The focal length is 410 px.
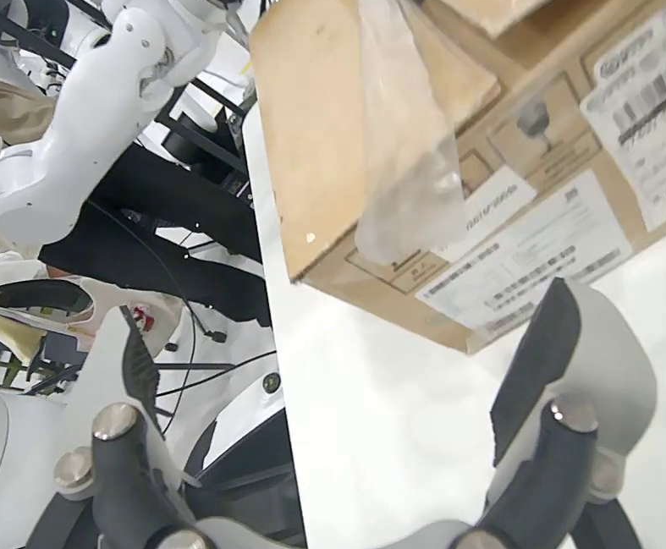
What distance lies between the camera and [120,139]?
45.6 centimetres

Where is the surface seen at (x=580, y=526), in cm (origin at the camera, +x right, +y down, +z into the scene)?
(4.8, 4.9, 7.5)

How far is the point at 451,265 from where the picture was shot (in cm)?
20.3

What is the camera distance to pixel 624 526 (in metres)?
0.071

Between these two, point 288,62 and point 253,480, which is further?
point 253,480

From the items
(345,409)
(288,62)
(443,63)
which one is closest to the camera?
(443,63)

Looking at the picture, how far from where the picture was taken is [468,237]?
18.8cm

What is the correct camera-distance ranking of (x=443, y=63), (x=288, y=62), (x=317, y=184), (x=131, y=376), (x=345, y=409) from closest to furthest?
(x=131, y=376) < (x=443, y=63) < (x=317, y=184) < (x=288, y=62) < (x=345, y=409)

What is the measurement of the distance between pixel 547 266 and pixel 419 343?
0.131 metres

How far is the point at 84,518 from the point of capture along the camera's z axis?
0.076 metres

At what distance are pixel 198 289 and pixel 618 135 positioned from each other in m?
1.122

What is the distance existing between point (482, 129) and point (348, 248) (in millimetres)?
75

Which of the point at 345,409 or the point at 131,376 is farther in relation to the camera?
the point at 345,409

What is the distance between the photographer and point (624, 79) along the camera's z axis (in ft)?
0.446

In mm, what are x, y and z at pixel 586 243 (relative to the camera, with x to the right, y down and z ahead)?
(136, -15, 207)

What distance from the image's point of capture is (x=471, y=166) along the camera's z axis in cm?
15.6

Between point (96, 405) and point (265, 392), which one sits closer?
point (96, 405)

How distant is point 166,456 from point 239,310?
4.092ft

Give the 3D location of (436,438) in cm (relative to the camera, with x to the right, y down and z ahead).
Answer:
(7.2, 11.8, 28.5)

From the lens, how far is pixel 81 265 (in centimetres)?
94.0

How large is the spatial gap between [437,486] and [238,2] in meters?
0.420

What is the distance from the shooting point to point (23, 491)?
0.447m
